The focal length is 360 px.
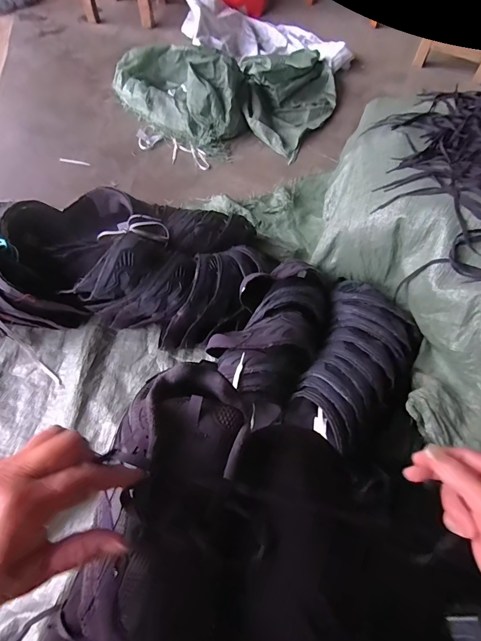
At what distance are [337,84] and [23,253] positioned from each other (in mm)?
1269

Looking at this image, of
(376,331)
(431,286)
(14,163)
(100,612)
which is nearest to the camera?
(100,612)

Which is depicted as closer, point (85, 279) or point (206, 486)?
point (206, 486)

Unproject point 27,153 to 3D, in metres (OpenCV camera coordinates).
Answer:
(-0.812, -0.639, 1.395)

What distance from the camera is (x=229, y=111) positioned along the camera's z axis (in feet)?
3.926

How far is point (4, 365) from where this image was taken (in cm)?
83.0

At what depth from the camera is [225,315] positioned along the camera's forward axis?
79.8cm

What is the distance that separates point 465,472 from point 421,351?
0.515 metres

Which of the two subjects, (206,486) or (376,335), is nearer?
(206,486)

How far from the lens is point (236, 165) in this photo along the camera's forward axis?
47.71 inches

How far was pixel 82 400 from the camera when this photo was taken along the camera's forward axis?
0.785 meters

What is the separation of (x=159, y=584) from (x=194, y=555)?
31 mm

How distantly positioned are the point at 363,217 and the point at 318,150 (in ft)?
2.043

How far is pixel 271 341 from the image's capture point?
0.675 m

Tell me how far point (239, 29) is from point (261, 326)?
1480 millimetres

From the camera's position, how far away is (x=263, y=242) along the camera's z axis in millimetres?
947

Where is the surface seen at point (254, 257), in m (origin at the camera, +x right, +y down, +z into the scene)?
(0.032, -0.144, 0.832)

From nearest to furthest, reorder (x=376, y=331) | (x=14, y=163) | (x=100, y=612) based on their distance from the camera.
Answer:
1. (x=100, y=612)
2. (x=376, y=331)
3. (x=14, y=163)

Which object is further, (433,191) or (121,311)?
(121,311)

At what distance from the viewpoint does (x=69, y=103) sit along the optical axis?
1537 mm

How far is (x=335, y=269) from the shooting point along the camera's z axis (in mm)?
852

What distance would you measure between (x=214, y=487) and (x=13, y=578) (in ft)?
0.478

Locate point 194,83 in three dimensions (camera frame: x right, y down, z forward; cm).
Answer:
(-14.9, -76.2, 117.5)
